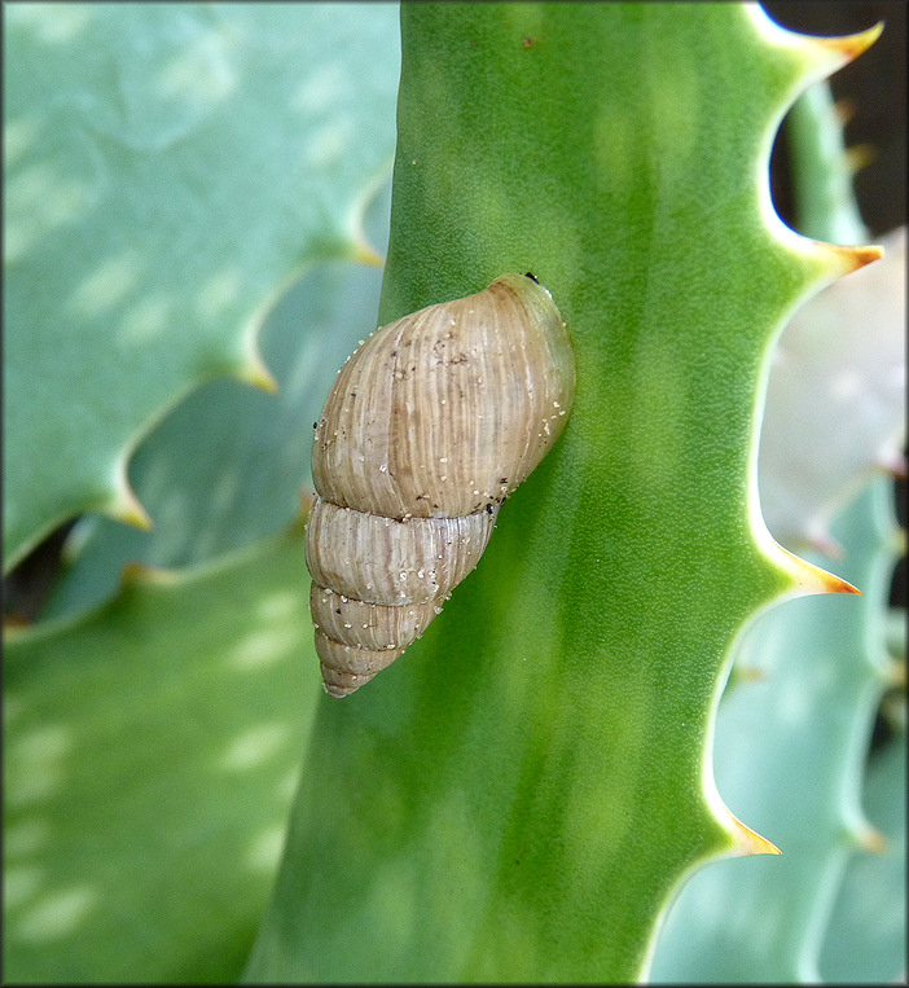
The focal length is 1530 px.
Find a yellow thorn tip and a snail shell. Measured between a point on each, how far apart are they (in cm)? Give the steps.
Yellow thorn tip: at (813, 576), depth ≈ 6.5 cm
Snail shell: at (426, 465), depth ≈ 7.2 cm
Difference across the image ≈ 1.7 cm
Depth difference = 7.2 - 6.5 = 0.7 cm
Straight-line distance = sqrt(difference across the image^2 + depth difference^2) = sqrt(1.7^2 + 0.7^2) = 1.8 cm
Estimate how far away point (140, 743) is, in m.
0.109
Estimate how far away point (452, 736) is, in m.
0.077
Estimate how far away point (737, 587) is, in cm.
6.6
